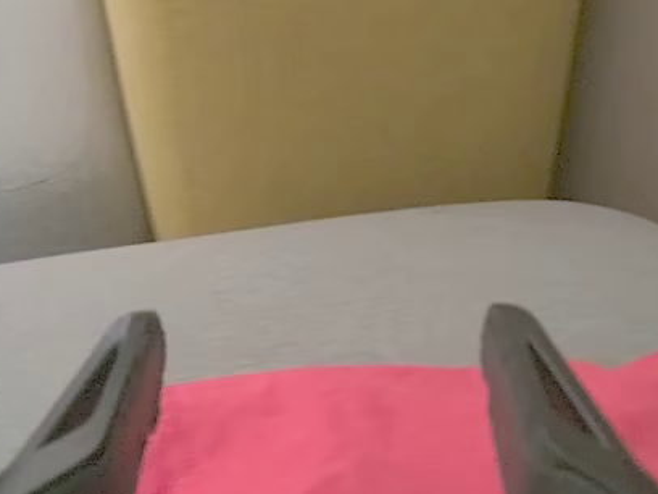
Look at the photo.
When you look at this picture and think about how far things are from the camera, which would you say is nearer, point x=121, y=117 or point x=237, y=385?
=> point x=237, y=385
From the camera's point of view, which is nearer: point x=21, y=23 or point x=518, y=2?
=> point x=518, y=2
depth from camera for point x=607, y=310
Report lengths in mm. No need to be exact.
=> 360
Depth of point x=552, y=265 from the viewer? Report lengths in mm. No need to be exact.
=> 398
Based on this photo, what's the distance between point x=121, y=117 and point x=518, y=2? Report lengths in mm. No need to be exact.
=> 366
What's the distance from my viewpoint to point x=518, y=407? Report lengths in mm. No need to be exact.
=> 91
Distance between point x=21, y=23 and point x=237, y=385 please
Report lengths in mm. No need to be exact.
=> 693
